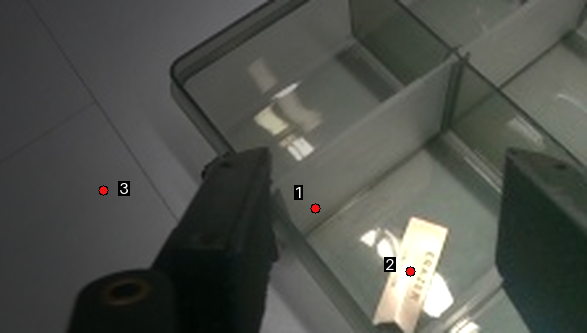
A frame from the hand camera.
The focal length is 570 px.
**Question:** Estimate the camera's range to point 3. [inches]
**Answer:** approx. 7.7 inches

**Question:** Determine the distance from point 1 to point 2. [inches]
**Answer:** approx. 1.3 inches

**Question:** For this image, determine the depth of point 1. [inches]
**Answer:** approx. 6.5 inches

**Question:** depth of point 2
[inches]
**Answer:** approx. 6.5 inches

